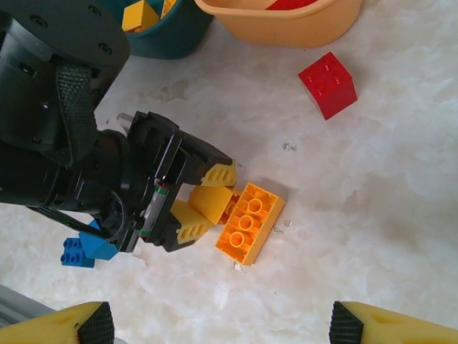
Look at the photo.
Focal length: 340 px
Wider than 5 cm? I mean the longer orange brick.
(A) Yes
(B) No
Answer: B
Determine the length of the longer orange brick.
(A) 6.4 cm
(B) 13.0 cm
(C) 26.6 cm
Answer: A
